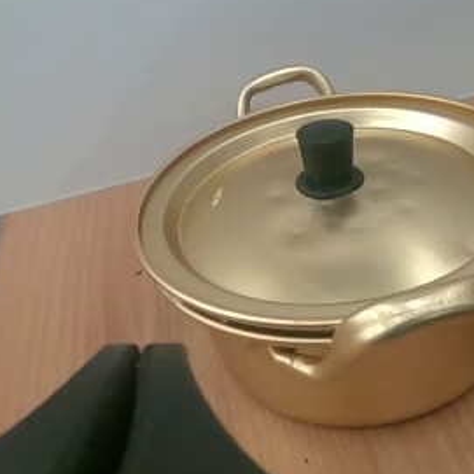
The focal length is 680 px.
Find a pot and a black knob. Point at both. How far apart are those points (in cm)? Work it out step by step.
Pot: pixel (352, 237), depth ≈ 25.7 cm
Black knob: pixel (327, 175), depth ≈ 27.5 cm
Difference in the image plane ≈ 2.5 cm
Depth difference = 27.5 − 25.7 = 1.8 cm
Straight-line distance = √(difference in the image plane² + depth difference²) = √(2.5² + 1.8²) = 3.1 cm
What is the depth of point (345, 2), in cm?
45.2
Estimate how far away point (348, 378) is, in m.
0.242
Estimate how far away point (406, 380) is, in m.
0.247
